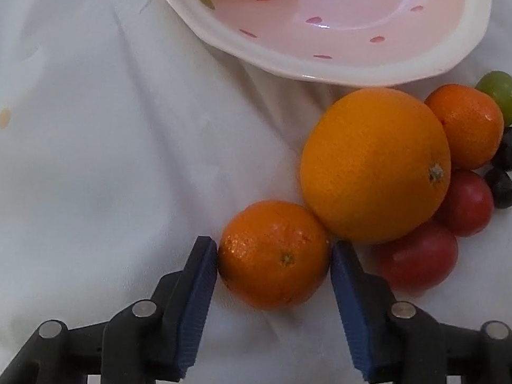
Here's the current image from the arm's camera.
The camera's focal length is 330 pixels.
If someone dragged the small mandarin to the pink strawberry plate at pixel (377, 0), would that drag bring the object closer to the camera or farther from it? Answer: Farther
From what you can see, is the small mandarin narrow enough to fit between fingers opened to 0.08 metres? Answer: Yes
Measured from the camera's view, what's the offset of the large orange at pixel (375, 164) from the small mandarin at pixel (275, 255) in left/right, up/down and forward/back? Round it. Answer: 0.03 metres to the right; 0.03 metres up; 0.00 metres back
To bring the white printed cloth at pixel (59, 143) to the pink strawberry plate at pixel (377, 0), is the motion to the right or to the left in the image? Answer: Right
